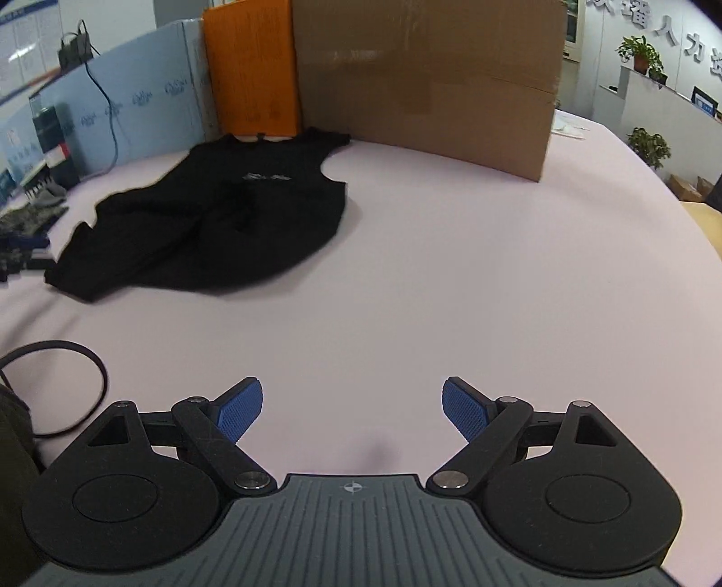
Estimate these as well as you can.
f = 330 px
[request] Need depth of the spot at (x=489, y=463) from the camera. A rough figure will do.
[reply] About 6 cm
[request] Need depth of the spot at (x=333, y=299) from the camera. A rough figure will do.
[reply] About 27 cm
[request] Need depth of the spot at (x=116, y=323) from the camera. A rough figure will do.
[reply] About 26 cm
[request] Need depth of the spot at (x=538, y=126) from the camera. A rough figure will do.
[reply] About 36 cm
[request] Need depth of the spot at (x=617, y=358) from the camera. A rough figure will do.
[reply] About 21 cm
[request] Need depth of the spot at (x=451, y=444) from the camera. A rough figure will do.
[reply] About 18 cm
